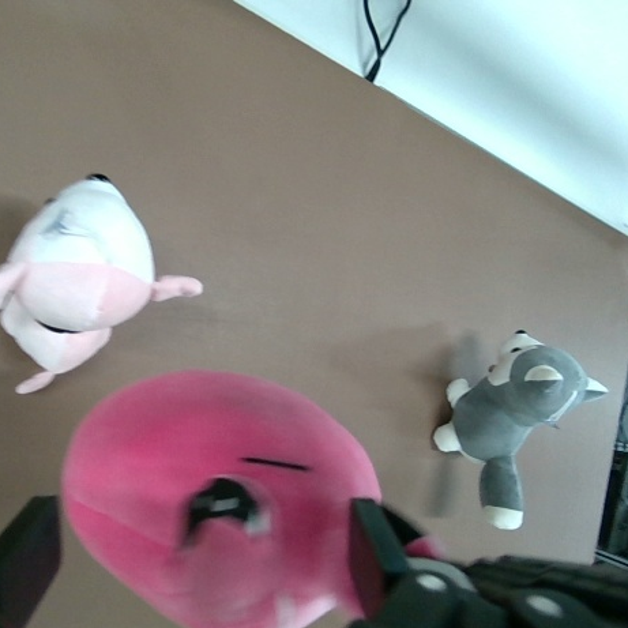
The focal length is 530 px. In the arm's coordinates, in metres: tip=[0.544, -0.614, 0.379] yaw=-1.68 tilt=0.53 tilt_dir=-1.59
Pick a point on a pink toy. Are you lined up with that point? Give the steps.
Pink toy: at (206, 450)
Going straight down, the gripper lands at: (204, 532)
Error right in the image ≈ 0.005 m
Error up in the image ≈ 0.024 m
Image right, in the arm's axes = (cos(yaw), sin(yaw)) = (cos(-1.68), sin(-1.68)) = (-0.109, -0.994)
Image up, in the arm's axes = (-sin(yaw), cos(yaw)) = (0.994, -0.109)
Move = error right · image right + error up · image up = 0.005 · (-0.109, -0.994) + 0.024 · (0.994, -0.109) = (0.023, -0.008) m
New position = tip + move = (0.544, -0.614) + (0.023, -0.008) = (0.567, -0.622) m
Distance to move = √(0.023² + (-0.008)²) = 0.024 m
Lined up (within 0.02 m)? 0.024 ≥ 0.02, so no
